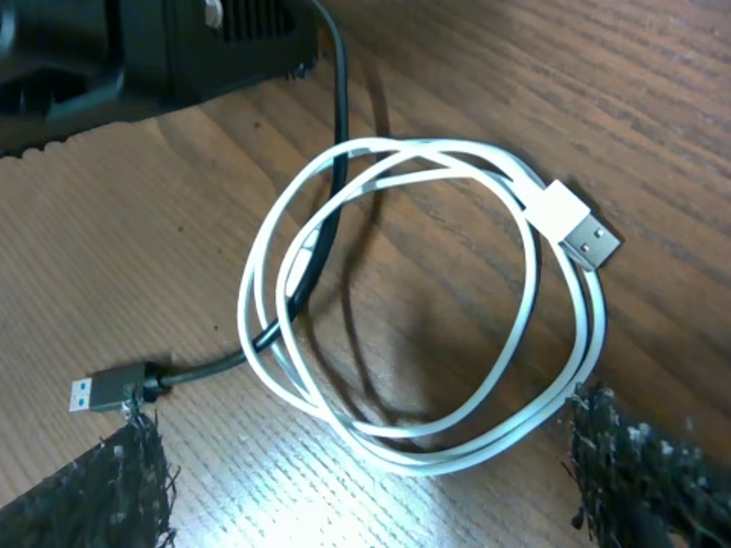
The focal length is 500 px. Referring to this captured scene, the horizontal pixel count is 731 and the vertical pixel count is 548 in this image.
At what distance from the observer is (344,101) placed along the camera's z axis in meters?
0.176

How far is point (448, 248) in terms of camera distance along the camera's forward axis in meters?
0.160

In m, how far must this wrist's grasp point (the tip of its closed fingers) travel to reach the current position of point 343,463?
0.065

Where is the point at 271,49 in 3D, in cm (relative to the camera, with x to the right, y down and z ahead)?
(-2.5, -5.9, 12.9)

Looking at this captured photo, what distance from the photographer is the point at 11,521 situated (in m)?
0.061

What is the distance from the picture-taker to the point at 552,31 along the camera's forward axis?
16.5 centimetres

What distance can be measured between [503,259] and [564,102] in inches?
2.16

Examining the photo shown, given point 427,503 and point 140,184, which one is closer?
point 427,503

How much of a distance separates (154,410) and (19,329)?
82 millimetres

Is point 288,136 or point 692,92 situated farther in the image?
point 288,136

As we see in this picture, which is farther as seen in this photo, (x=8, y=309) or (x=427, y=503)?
(x=8, y=309)

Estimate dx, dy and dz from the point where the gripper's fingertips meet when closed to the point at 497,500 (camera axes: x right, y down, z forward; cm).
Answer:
(4.0, 2.9, 4.5)

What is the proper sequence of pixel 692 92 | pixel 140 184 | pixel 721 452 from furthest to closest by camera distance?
pixel 140 184 > pixel 692 92 > pixel 721 452

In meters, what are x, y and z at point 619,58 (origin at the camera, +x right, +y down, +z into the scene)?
(0.080, -0.068, 0.156)

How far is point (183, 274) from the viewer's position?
0.619ft

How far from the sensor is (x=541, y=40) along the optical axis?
0.166 metres

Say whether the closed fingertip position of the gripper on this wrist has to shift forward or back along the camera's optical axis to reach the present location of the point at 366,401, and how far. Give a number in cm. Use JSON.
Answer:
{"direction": "forward", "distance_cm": 6.2}

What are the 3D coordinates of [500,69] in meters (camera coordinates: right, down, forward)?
(0.046, -0.069, 0.168)

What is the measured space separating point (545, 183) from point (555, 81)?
0.035m

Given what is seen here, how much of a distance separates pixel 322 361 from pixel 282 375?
0.015 m

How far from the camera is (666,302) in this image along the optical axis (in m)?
0.138

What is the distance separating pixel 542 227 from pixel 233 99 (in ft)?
0.432

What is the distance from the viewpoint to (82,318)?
199 millimetres

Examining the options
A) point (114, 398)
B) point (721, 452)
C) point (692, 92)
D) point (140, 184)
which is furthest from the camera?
point (140, 184)

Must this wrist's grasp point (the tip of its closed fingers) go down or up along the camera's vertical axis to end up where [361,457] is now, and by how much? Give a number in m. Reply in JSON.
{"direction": "down", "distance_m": 0.023}

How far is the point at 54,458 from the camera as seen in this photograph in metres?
0.189

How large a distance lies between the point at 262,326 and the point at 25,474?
0.390ft
